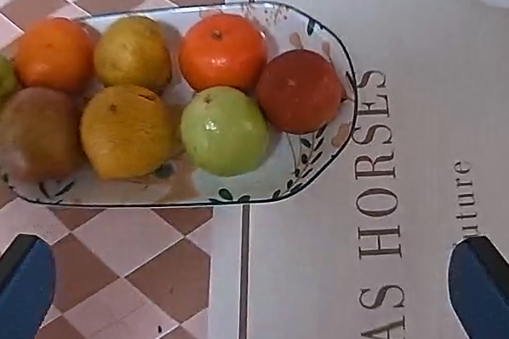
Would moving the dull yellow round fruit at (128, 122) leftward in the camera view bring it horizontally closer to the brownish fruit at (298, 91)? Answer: No.
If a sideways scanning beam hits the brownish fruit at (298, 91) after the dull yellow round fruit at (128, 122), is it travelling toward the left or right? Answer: Right.
